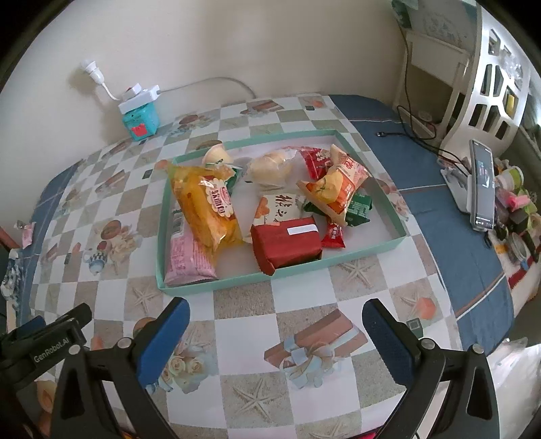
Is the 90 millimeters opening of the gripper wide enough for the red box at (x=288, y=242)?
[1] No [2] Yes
[2]
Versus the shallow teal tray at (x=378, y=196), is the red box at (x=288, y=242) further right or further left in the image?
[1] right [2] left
[2]
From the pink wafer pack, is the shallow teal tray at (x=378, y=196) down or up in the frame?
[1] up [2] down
[1]
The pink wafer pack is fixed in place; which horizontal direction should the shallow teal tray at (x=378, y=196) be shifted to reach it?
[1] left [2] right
[1]
